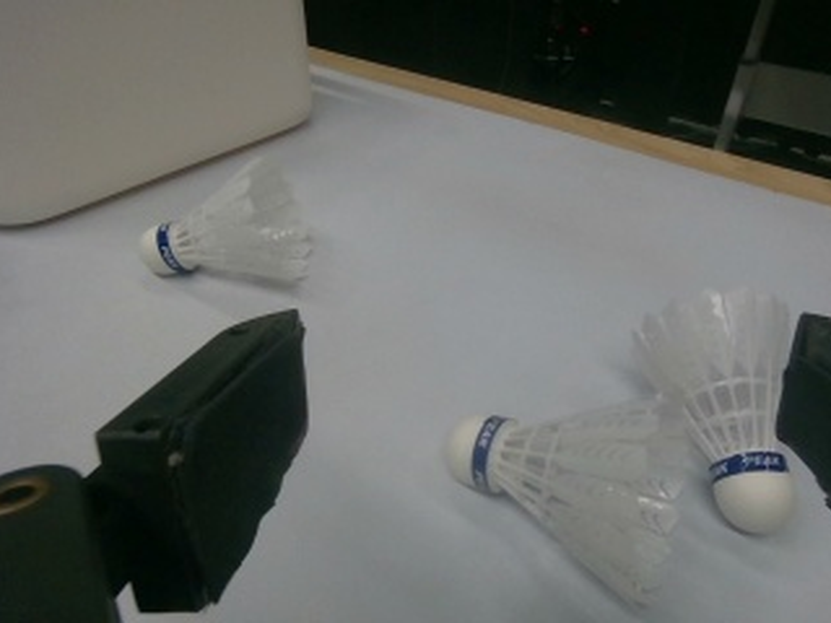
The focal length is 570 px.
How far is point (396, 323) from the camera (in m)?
0.277
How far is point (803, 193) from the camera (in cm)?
44.8
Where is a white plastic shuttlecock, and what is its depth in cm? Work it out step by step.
Position in the image: (712, 343)
Opposite edges: (711, 292), (718, 505)
Apparent size = √((718 - 711)² + (505 - 292)²) = 213 px
Real size ≈ 7.6 cm
Distance from the camera = focal length · real size / apparent size = 570 · 7.6 / 213 = 20.3 cm
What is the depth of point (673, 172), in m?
0.423
